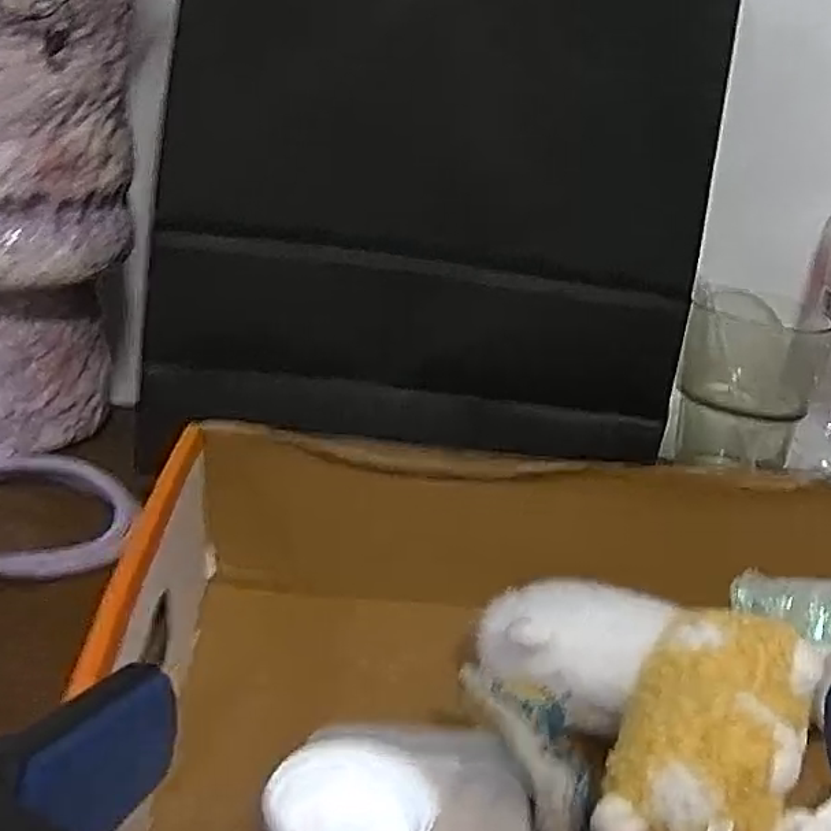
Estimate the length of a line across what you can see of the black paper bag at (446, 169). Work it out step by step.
Actual size ~ 24.8 cm
Endpoints: (161, 132), (708, 204)
Size in pixels = sqrt((708 - 161)**2 + (204 - 132)**2) = 552 px
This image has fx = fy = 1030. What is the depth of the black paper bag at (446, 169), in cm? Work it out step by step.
Depth = focal length * actual size / size in pixels = 1030 * 24.8 / 552 = 46.3 cm
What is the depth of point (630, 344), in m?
0.475
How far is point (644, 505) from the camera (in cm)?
41.9
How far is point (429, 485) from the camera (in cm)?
40.6
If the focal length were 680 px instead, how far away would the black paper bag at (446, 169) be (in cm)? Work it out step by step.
Depth = focal length * actual size / size in pixels = 680 * 24.8 / 552 = 30.6 cm
